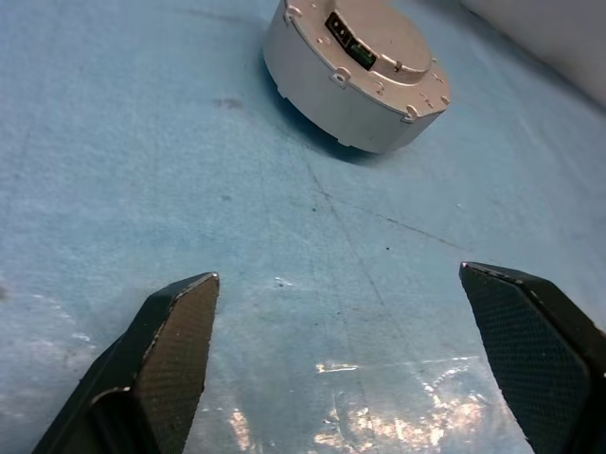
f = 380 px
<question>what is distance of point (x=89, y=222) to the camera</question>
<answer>I'd say 110 mm.</answer>
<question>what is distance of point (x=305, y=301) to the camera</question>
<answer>I'd say 135 mm.</answer>
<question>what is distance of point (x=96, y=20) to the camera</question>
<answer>I'd say 151 mm.</answer>
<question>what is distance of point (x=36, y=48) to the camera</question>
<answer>I'd say 130 mm.</answer>
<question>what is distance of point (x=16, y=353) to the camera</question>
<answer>I'd say 89 mm.</answer>
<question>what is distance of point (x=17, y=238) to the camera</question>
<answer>I'd say 100 mm.</answer>
